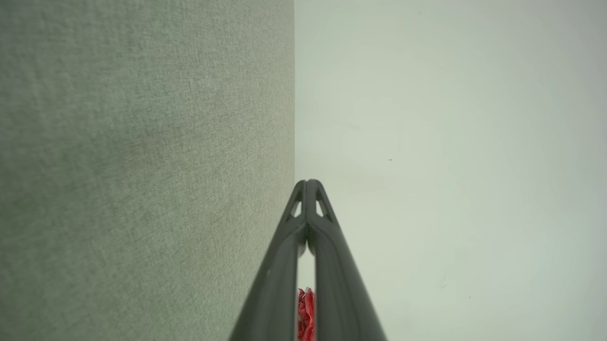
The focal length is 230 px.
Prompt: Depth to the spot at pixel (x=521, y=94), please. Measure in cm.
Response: Its depth is about 33.1 cm.

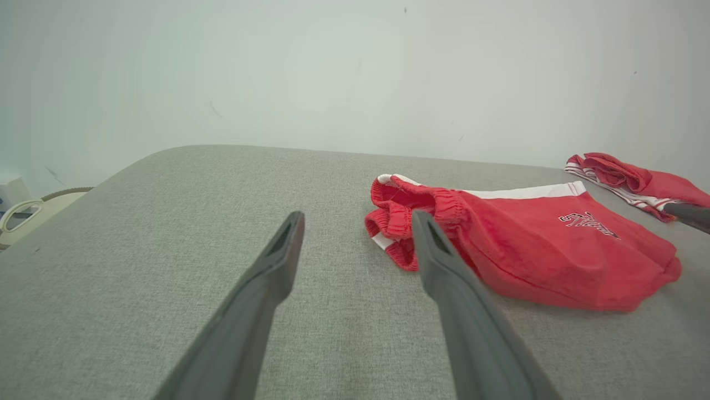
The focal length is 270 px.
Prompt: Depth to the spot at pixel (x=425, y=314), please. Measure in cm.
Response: Its depth is about 19.8 cm.

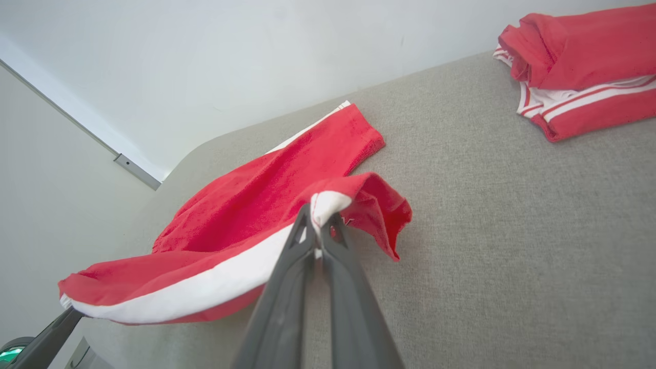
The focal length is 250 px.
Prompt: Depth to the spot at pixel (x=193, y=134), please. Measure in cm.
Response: Its depth is about 88.2 cm.

